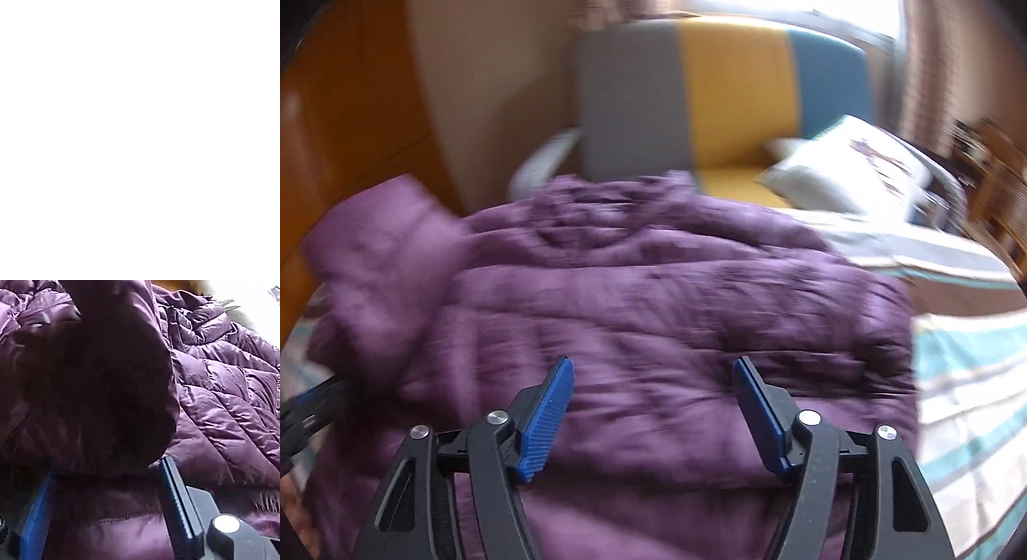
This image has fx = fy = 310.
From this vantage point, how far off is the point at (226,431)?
The point at (226,431) sits about 0.216 m away.

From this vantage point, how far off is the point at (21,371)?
The point at (21,371) sits about 0.127 m away.

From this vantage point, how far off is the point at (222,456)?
The point at (222,456) sits about 0.203 m away.

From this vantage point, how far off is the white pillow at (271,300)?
The white pillow at (271,300) sits about 0.784 m away.

